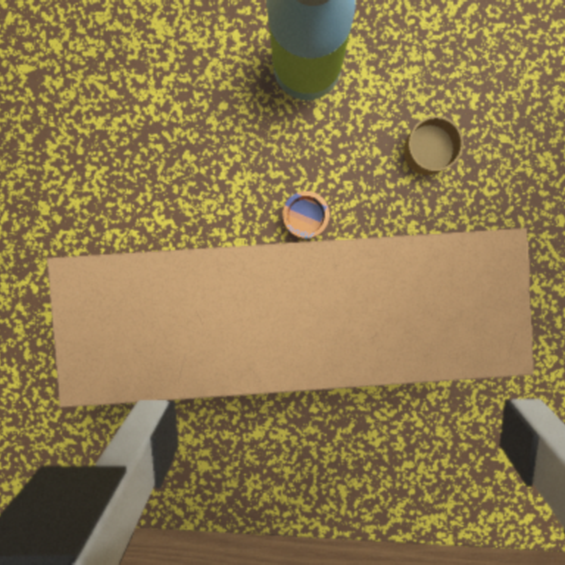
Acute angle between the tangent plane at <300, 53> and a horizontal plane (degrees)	89°
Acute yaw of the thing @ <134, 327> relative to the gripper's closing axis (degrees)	4°
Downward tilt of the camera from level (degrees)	87°
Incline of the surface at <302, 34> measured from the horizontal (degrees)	64°
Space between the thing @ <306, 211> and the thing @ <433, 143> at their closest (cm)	7.0 centimetres
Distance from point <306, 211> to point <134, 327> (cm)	16.6 centimetres
